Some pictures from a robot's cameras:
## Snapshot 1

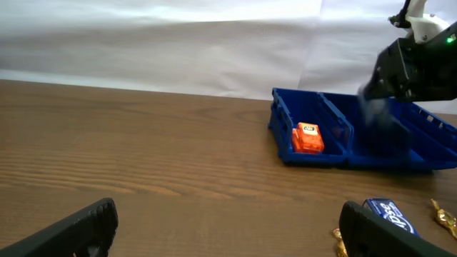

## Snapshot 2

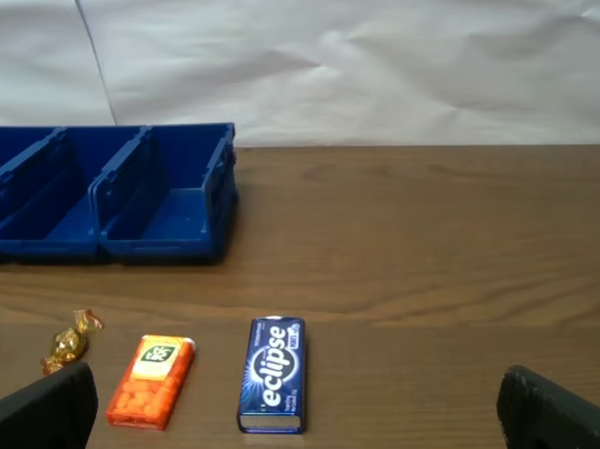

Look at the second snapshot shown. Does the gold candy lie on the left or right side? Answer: Left
